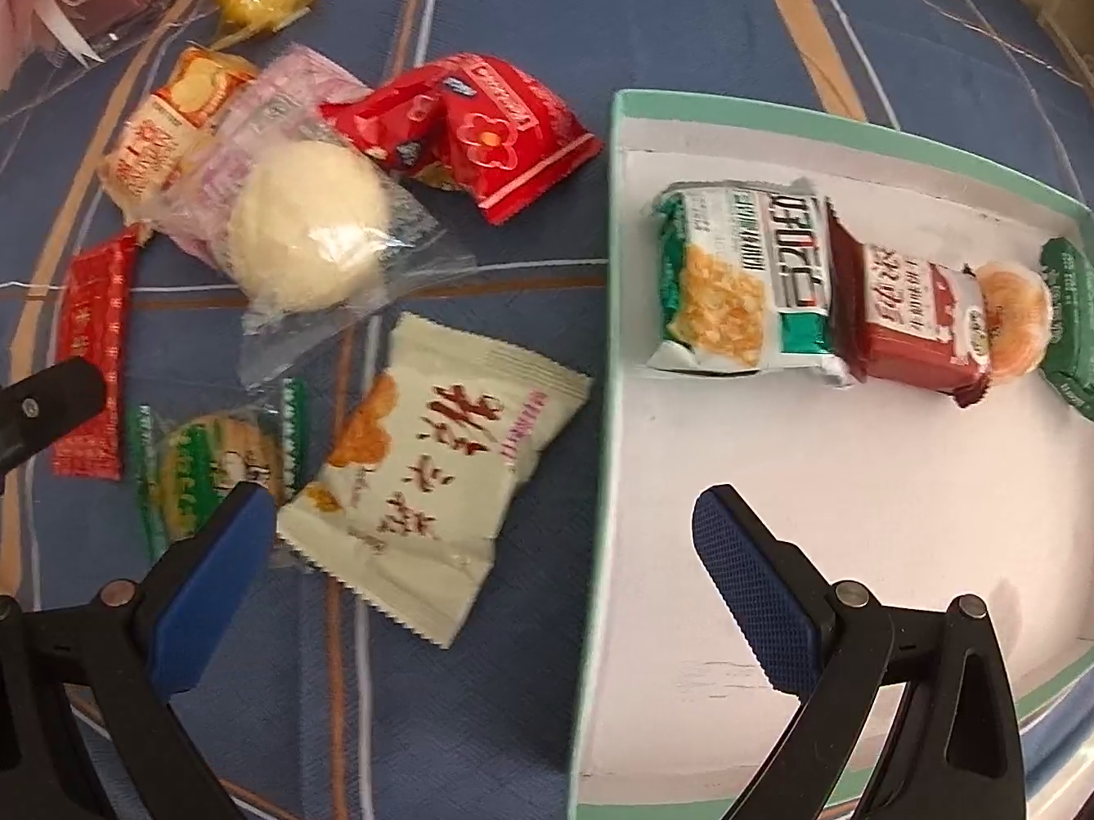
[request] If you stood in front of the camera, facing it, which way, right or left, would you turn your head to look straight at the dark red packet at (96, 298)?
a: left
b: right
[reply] b
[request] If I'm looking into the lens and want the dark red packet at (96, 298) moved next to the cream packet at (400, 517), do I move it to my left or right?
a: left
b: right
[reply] a
